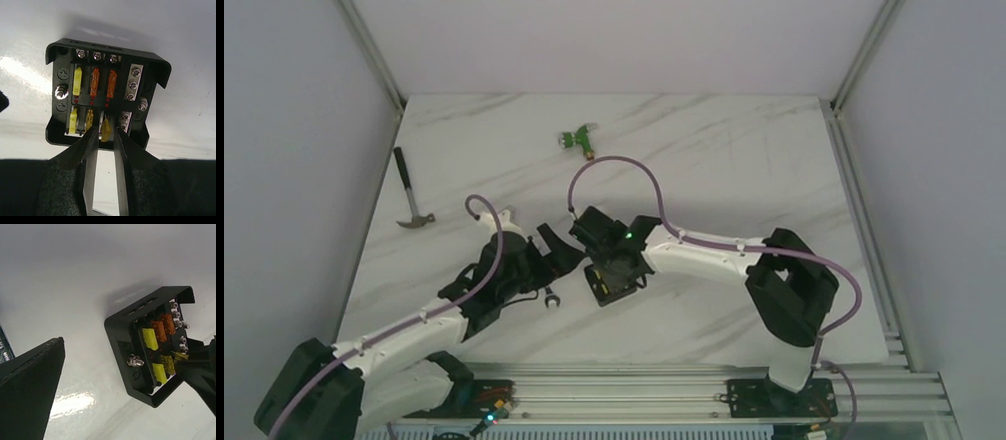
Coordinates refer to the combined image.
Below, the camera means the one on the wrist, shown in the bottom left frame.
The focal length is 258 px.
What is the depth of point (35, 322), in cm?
18.2
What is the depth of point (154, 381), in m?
0.221
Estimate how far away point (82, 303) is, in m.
0.206
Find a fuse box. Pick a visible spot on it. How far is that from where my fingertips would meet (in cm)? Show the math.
Where the fingertips would meet: at (126, 340), depth ~ 15.0 cm
Fuse box: at (149, 348), depth ~ 21.6 cm
Ahead = object depth - fingertip depth = 21.6 - 15.0 = 6.6 cm
Right of the fingertips ~ 1.7 cm
Down from the fingertips ~ 1.4 cm
Total distance = sqrt(ahead**2 + right**2 + down**2) = sqrt(6.6**2 + 1.7**2 + 1.4**2) = 7.0 cm
